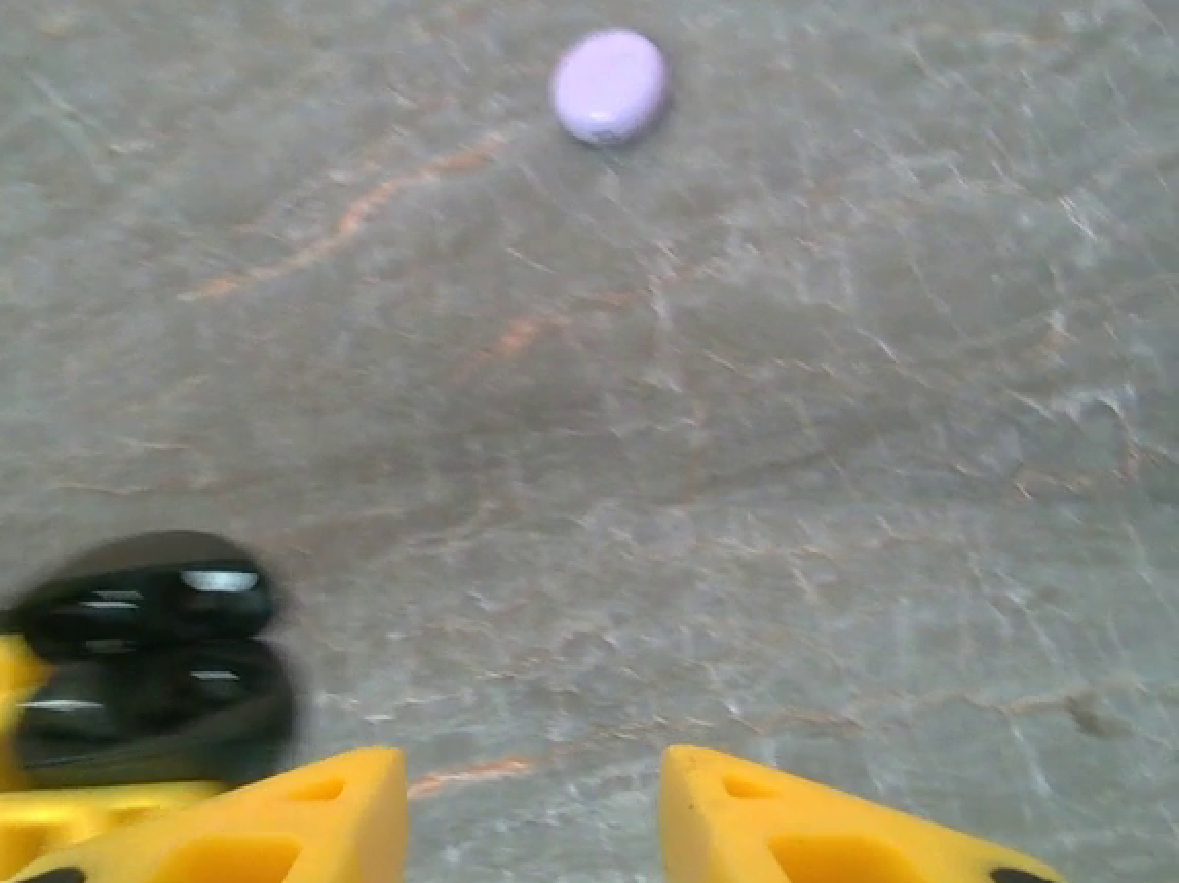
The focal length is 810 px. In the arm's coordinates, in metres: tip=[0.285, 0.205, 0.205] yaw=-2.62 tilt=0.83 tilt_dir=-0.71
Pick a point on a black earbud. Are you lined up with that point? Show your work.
Black earbud: at (163, 588)
Spot straight below the gripper: (728, 757)
Offset right in the picture ≈ -0.075 m
Offset up in the picture ≈ 0.030 m
Picture right, in the arm's axes = (cos(yaw), sin(yaw)) = (cos(-2.62), sin(-2.62)) = (-0.867, -0.498)
Picture up, in the arm's axes = (-sin(yaw), cos(yaw)) = (0.498, -0.867)
Move = offset right × picture right + offset up × picture up = -0.075 × (-0.867, -0.498) + 0.030 × (0.498, -0.867) = (0.080, 0.011) m
New position = tip + move = (0.285, 0.205) + (0.080, 0.011) = (0.365, 0.216) m
Length of the move = √(0.080² + 0.011²) = 0.081 m
Lined up (within 0.02 m)? 0.081 ≥ 0.02, so no
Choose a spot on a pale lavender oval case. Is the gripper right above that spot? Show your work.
Pale lavender oval case: at (611, 81)
Spot straight below the gripper: (728, 757)
Offset right in the picture ≈ -0.024 m
Offset up in the picture ≈ 0.267 m
Picture right, in the arm's axes = (cos(yaw), sin(yaw)) = (cos(-2.62), sin(-2.62)) = (-0.867, -0.498)
Picture up, in the arm's axes = (-sin(yaw), cos(yaw)) = (0.498, -0.867)
Move = offset right × picture right + offset up × picture up = -0.024 × (-0.867, -0.498) + 0.267 × (0.498, -0.867) = (0.154, -0.220) m
New position = tip + move = (0.285, 0.205) + (0.154, -0.220) = (0.439, -0.015) m
Length of the move = √(0.154² + (-0.220)²) = 0.269 m
Lined up (within 0.02 m)? 0.269 ≥ 0.02, so no
